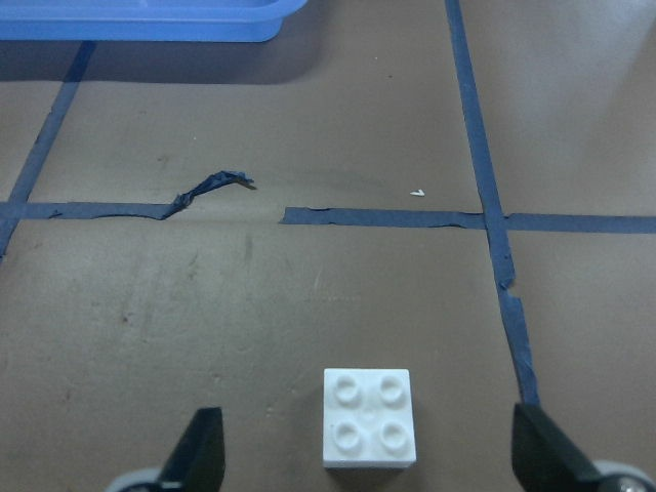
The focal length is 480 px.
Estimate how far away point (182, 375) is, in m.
0.196
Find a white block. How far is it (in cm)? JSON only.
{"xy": [367, 402], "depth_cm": 17.0}
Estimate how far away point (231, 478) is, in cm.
17.6
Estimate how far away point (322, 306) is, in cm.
21.3
